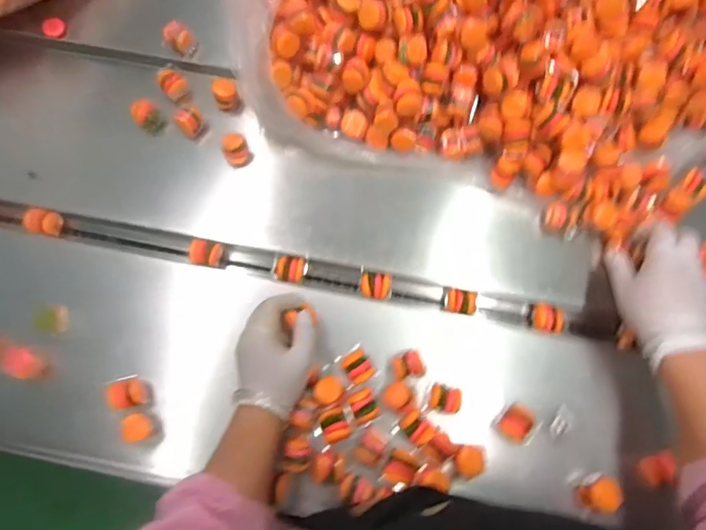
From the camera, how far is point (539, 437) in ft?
1.82

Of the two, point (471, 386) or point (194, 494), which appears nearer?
point (194, 494)

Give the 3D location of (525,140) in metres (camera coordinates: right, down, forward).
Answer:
(0.199, -0.143, 0.575)

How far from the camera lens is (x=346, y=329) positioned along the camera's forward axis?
581 mm

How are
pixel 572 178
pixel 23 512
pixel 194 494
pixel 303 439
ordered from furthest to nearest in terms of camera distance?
pixel 23 512 > pixel 572 178 > pixel 303 439 > pixel 194 494

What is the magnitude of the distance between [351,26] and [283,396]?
16.62 inches

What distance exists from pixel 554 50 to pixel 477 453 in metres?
0.46

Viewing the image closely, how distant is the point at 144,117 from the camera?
61.5 centimetres

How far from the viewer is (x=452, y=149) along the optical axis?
60.6 centimetres

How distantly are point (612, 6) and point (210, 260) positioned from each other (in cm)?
53.5

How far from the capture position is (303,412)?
51.7 cm

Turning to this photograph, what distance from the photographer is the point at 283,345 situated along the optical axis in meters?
0.51

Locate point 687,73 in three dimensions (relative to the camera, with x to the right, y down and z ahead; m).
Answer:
(0.378, -0.216, 0.565)

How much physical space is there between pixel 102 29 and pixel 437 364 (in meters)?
0.68

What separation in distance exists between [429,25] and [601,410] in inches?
18.49

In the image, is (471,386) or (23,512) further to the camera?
(23,512)

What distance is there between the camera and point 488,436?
22.35 inches

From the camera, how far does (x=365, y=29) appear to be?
0.58 metres

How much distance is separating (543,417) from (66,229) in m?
0.60

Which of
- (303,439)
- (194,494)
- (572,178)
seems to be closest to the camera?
(194,494)

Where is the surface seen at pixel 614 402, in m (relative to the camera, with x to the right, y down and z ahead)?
(0.286, 0.150, 0.547)

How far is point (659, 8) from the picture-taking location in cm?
57.3
